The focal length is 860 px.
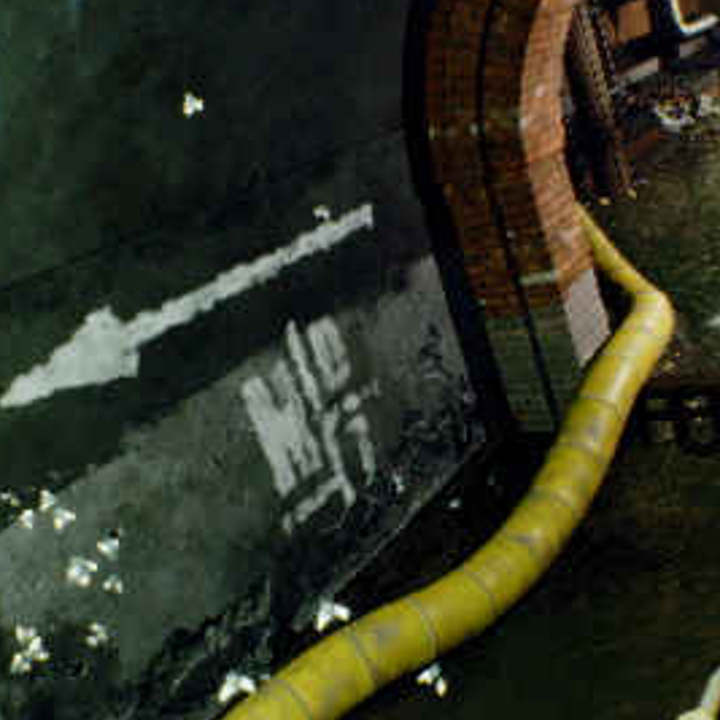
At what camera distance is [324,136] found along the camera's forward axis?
5.51m

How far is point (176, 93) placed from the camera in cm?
434

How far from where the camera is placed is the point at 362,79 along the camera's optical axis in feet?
18.7

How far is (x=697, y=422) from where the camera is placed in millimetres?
7321

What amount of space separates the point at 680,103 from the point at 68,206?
1325 inches

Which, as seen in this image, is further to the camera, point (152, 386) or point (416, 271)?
point (416, 271)

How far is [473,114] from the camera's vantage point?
20.6 feet

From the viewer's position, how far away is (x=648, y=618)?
5.35 m

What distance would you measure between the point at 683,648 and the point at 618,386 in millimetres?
2043

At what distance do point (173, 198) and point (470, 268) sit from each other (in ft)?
9.61

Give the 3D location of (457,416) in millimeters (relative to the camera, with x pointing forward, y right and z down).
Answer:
(6680, 749, 445)

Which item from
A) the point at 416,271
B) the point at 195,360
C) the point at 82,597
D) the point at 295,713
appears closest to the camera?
the point at 82,597

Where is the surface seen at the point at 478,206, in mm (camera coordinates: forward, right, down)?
(6558, 895, -1156)

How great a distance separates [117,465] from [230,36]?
7.45 ft

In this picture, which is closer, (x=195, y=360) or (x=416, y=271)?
(x=195, y=360)

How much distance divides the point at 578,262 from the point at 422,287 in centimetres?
140

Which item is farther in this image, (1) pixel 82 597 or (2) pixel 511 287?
(2) pixel 511 287

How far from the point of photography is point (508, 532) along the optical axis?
5.59 m

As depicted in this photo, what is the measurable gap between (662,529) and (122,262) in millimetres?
4052

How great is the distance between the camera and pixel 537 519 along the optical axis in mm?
5626

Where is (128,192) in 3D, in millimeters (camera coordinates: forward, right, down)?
(4290, -1151, -825)

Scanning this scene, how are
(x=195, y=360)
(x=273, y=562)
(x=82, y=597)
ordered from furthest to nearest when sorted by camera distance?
1. (x=273, y=562)
2. (x=195, y=360)
3. (x=82, y=597)

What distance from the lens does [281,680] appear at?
180 inches
